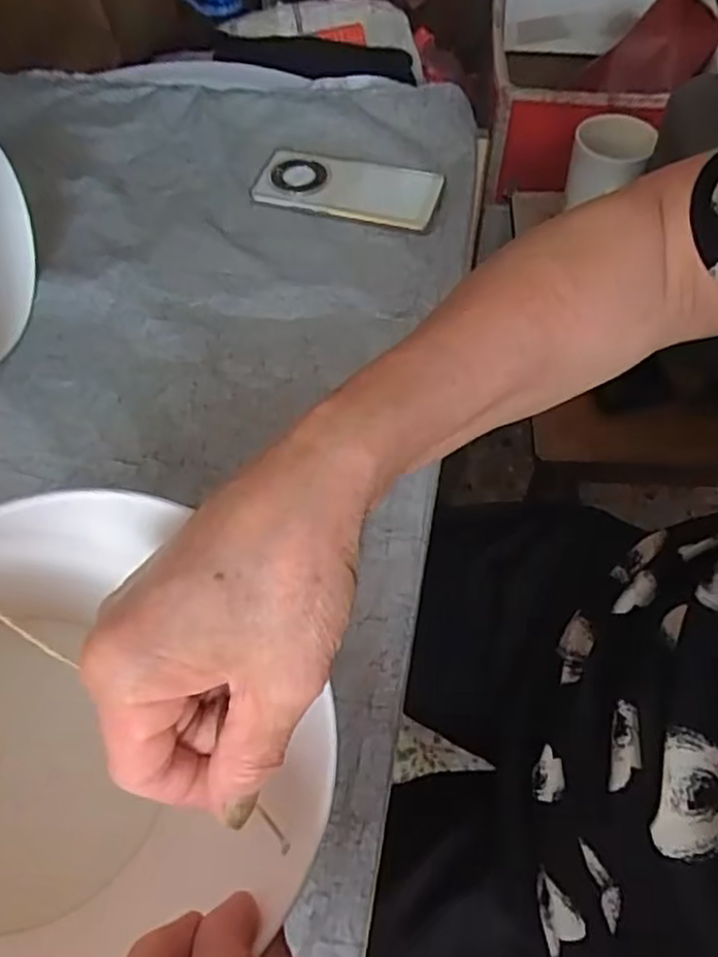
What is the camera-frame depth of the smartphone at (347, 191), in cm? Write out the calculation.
Opposite edges: (258, 174), (438, 204)
Physical size parallel to the image plane ≈ 16.1 cm
Size in the image = √((438 − 258)² + (204 − 174)²) = 182 px
Focal length ≈ 680 px
Depth = focal length × physical size ÷ size in the image = 680 × 16.1 ÷ 182 = 60.2 cm
